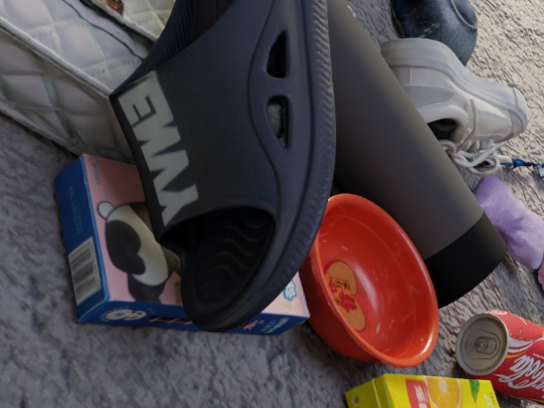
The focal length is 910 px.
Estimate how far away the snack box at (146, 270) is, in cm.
53.6
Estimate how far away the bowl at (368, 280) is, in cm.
63.8
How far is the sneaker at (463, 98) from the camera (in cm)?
83.6
